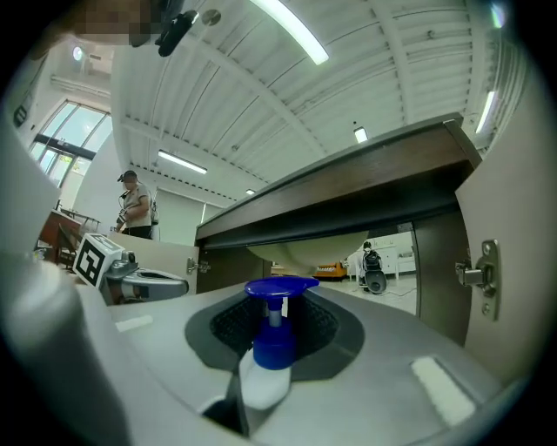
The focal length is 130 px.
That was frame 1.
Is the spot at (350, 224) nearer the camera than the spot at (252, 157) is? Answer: yep
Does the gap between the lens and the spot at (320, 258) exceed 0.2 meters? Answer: yep
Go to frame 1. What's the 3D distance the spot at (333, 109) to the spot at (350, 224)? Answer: approximately 2.62 meters
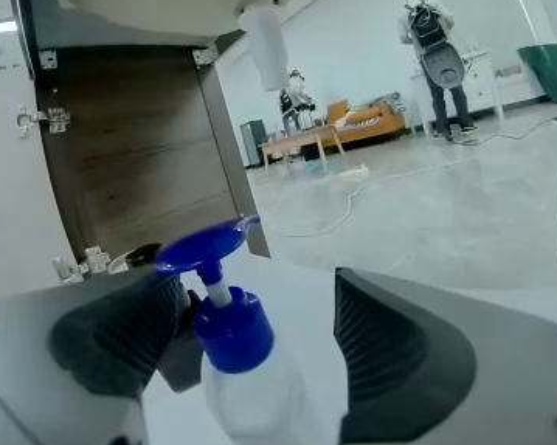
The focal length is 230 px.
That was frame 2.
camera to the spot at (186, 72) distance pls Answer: approximately 0.49 meters
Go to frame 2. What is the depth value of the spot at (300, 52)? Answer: approximately 3.67 meters
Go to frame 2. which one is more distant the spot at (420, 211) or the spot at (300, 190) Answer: the spot at (300, 190)
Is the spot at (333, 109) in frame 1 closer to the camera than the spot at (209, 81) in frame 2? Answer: nope
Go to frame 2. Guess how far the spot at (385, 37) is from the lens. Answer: approximately 2.77 meters
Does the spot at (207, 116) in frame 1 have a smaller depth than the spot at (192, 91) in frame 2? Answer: nope
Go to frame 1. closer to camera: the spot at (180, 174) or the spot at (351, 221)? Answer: the spot at (351, 221)
